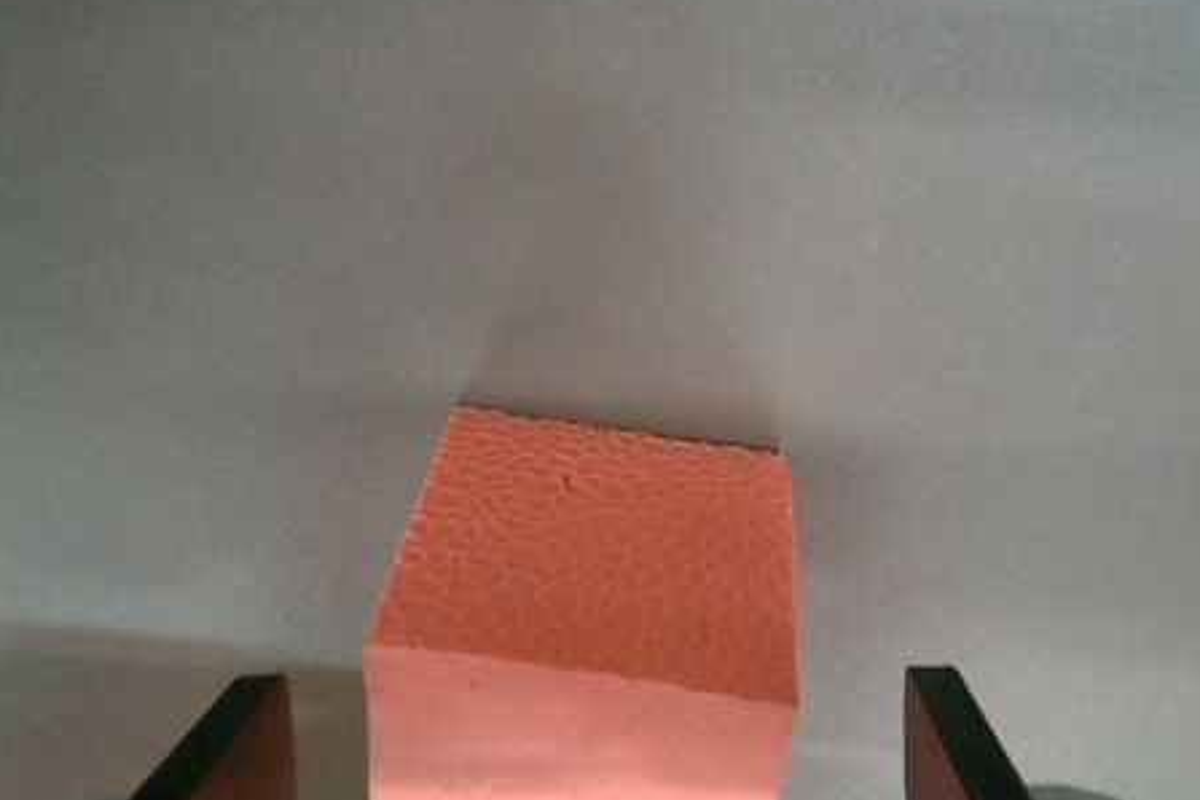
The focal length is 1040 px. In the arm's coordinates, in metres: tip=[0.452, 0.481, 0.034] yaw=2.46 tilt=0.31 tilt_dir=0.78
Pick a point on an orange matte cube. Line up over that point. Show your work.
Orange matte cube: pixel (583, 667)
Where the gripper would land: (601, 688)
Gap right in the image ≈ 0.001 m
Gap up in the image ≈ 0.027 m
Image right, in the arm's axes = (cos(yaw), sin(yaw)) = (cos(2.46), sin(2.46)) = (-0.777, 0.630)
Image up, in the arm's axes = (-sin(yaw), cos(yaw)) = (-0.630, -0.777)
Move = gap right × image right + gap up × image up = 0.001 × (-0.777, 0.630) + 0.027 × (-0.630, -0.777) = (-0.018, -0.020) m
Goal = tip + move = (0.452, 0.481) + (-0.018, -0.020) = (0.434, 0.461) m
Distance to move = √((-0.018)² + (-0.020)²) = 0.027 m
Lined up before moving (within 0.02 m)? 0.027 ≥ 0.02, so no
